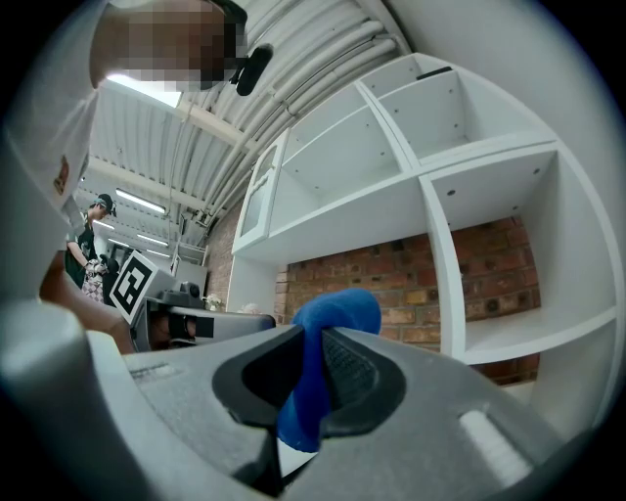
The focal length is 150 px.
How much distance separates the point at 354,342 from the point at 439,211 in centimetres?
20.3

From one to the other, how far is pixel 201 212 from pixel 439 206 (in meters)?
3.414

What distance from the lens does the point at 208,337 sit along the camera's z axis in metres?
0.108

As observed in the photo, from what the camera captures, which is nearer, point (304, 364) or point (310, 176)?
point (304, 364)

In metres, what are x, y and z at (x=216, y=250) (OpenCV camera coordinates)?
(-1.689, 0.014, 2.308)

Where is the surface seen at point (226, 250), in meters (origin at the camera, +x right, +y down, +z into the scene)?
(-1.216, 0.011, 1.888)

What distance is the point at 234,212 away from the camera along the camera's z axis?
2189 millimetres

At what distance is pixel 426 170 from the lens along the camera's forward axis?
0.181m

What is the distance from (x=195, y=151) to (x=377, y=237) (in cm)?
277.8

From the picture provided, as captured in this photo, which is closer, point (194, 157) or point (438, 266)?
point (438, 266)

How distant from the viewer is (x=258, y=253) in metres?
0.602

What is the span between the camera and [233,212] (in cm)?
223.8

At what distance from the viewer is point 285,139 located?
0.625 meters

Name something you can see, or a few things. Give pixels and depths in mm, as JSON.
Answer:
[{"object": "cloth", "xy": [336, 314], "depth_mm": 108}]

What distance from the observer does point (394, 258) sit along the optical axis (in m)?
0.475

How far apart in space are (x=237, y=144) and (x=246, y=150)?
6.26 inches

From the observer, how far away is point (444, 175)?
0.531 ft

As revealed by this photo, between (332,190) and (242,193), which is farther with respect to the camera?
(242,193)
